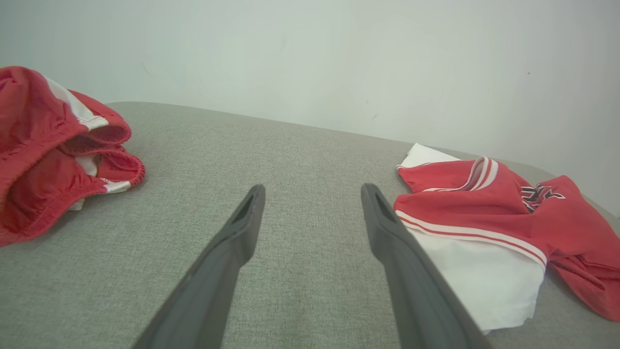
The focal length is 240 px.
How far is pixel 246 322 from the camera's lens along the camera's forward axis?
168 millimetres

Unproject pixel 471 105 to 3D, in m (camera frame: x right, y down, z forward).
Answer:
(0.468, -0.229, 0.655)

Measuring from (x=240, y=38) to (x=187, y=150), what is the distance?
1.266 feet

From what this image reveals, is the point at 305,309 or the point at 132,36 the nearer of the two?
the point at 305,309

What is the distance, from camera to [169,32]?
529mm

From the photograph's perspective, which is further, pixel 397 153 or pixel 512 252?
pixel 397 153

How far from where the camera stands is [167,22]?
0.517 metres

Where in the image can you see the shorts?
[44, 155]

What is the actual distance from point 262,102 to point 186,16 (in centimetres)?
25.0

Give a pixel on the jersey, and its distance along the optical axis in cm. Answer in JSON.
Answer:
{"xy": [484, 208], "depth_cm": 24.3}

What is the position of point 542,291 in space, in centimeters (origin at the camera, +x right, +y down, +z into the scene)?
(24.7, 11.2, 23.1)

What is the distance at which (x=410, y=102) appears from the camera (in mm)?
644

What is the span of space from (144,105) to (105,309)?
0.398 metres

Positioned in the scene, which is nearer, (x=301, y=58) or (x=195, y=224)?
(x=195, y=224)

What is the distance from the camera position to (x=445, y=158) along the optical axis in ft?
1.263

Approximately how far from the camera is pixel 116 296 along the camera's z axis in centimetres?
16.3

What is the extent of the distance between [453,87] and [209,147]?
0.653 meters

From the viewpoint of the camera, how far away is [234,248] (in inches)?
3.04

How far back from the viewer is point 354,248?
0.228 meters
